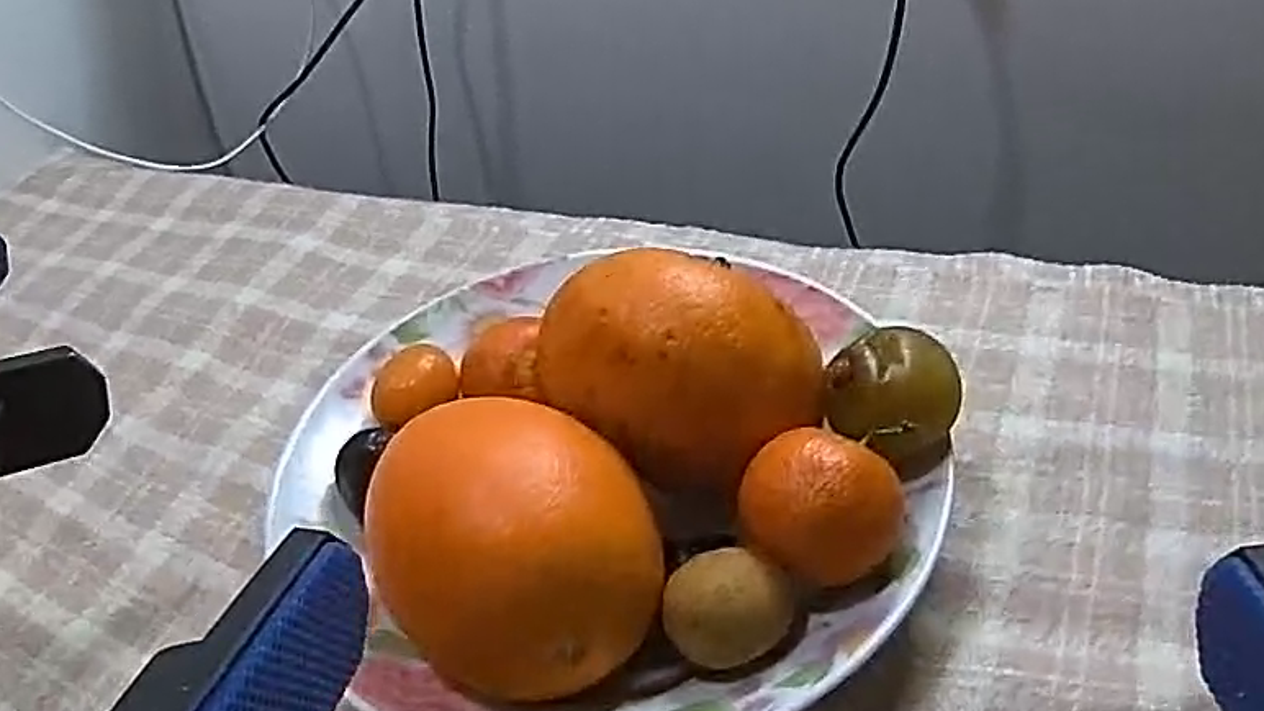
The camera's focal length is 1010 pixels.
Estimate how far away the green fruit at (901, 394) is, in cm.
24.2
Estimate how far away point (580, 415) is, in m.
0.23
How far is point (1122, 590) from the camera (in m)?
0.24
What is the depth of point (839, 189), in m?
0.53
